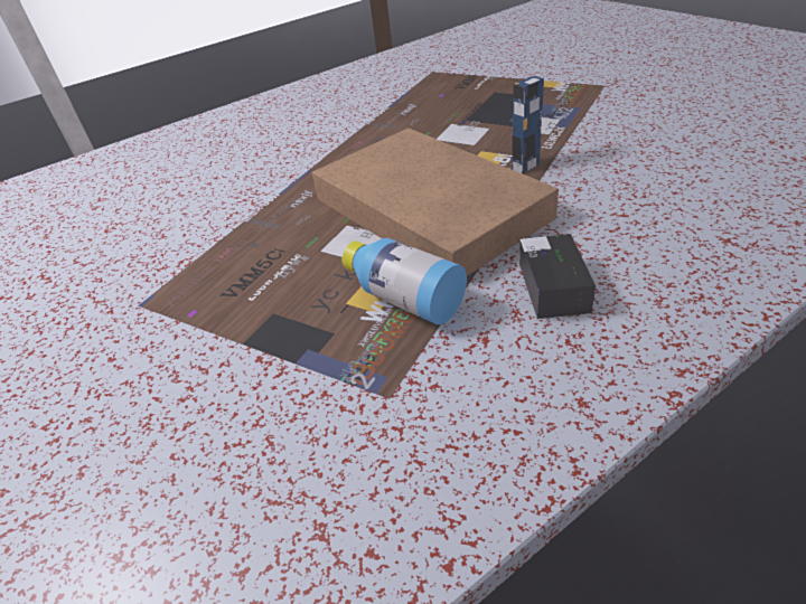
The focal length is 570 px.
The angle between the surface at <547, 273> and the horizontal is 0°.
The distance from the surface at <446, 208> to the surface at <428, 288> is 5.6 in.
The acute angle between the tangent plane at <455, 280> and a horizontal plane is 90°.
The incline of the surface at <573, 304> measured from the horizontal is 90°.
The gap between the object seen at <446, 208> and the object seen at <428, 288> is 0.5 in.
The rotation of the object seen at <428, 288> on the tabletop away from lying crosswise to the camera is 39°.
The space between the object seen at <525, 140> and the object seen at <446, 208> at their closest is 2.0 in.
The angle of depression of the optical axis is 41°.
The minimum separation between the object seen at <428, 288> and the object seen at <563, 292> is 2.3 in.
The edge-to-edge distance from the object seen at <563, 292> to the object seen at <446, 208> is 1.0 in.
